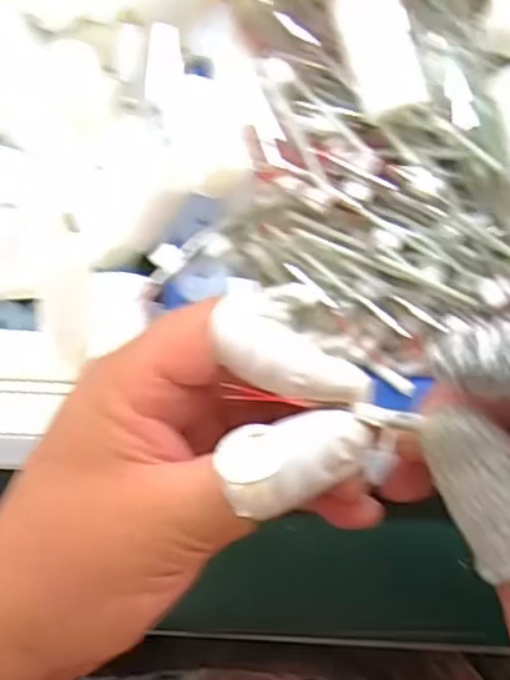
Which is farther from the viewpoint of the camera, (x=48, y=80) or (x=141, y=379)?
(x=48, y=80)

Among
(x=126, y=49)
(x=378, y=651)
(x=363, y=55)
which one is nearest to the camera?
(x=363, y=55)

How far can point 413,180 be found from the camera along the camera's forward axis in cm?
26.1

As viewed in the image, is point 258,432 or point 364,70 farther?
point 364,70

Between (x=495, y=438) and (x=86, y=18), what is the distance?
209mm

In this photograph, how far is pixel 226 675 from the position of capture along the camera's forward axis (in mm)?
319

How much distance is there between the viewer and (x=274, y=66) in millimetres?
267

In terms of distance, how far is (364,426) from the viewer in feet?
0.69

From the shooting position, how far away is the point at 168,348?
212 millimetres

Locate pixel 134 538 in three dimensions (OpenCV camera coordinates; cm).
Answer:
(-3.2, 5.3, 20.0)

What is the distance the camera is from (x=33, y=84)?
286 millimetres

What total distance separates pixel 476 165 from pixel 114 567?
0.592 feet

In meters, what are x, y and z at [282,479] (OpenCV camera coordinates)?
(0.007, 0.038, 0.202)

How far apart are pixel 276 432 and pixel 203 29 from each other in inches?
6.32

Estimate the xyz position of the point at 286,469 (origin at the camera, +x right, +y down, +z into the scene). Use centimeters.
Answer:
(0.8, 3.5, 20.3)

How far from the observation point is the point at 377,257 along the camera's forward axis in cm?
27.2

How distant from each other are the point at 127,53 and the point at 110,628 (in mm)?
203

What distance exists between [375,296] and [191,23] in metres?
0.12

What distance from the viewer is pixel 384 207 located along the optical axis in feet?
0.89

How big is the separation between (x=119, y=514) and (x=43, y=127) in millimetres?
170

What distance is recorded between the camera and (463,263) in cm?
27.1

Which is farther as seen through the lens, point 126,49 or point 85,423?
point 126,49

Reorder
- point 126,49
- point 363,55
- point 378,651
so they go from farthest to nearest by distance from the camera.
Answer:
point 378,651 > point 126,49 > point 363,55
